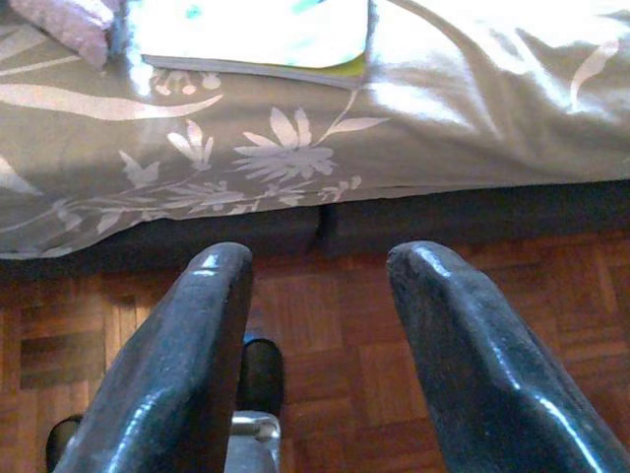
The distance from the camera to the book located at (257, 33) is 26.2 cm.
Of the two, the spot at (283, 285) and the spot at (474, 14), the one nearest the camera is the spot at (474, 14).
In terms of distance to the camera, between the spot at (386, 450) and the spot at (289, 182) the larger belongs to the spot at (386, 450).
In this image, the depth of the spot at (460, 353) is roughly 6.7 cm.
